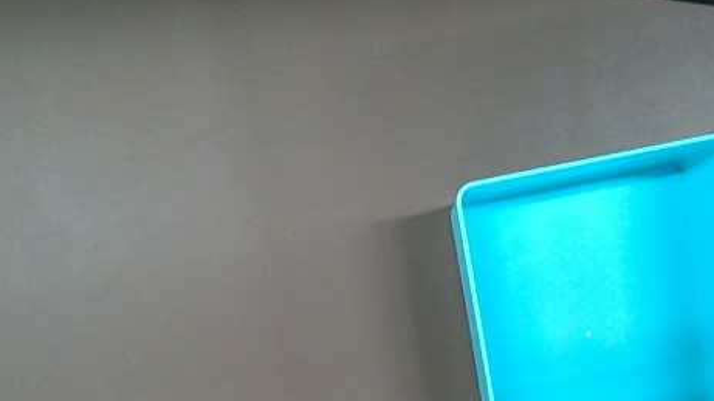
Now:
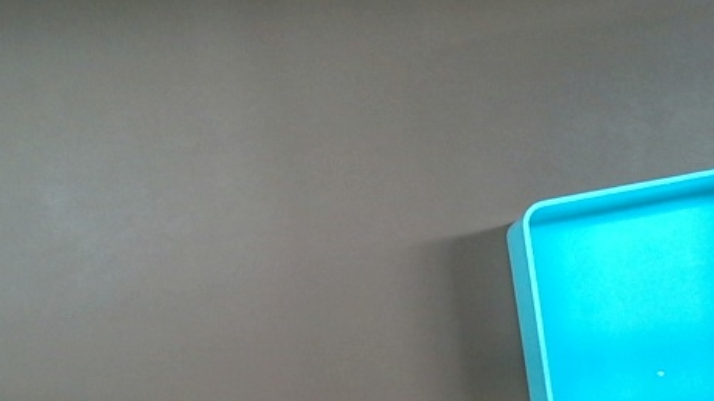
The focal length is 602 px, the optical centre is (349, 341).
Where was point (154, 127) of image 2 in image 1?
[136, 123]
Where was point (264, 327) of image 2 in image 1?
[237, 300]
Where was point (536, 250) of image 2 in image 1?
[470, 226]
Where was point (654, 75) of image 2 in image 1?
[575, 73]
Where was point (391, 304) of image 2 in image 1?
[349, 277]
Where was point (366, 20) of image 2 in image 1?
[322, 27]
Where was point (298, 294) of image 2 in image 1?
[267, 270]
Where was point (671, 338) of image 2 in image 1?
[595, 304]
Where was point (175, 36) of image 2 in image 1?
[154, 41]
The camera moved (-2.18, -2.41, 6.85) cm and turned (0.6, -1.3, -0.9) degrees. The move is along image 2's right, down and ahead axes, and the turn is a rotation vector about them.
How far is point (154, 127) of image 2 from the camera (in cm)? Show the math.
In image 1: (136, 123)
Lens distortion: small
Corrected for the turn = (136, 123) rotated by (-0.6, 1.3, 0.9) degrees = (155, 129)
Parallax in y = 129 − 127 = 2 px, too small to triangulate
Depth ≈ 50.3 cm
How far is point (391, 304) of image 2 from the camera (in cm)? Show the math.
In image 1: (349, 277)
Lens distortion: small
Corrected for the turn = (349, 277) rotated by (-0.6, 1.3, 0.9) degrees = (364, 283)
Parallax in x = 364 − 391 = -27 px
Pixels from centre = 364 − 349 = 15 px
Depth = (focal length × move right − pixels from centre × move ahead) ÷ parallax = (602 × (-2.18) − 15 × 6.85) ÷ (-27) = (-1312.36 − 102.75) ÷ (-27) = -1415.11 ÷ (-27) = 52.4 cm
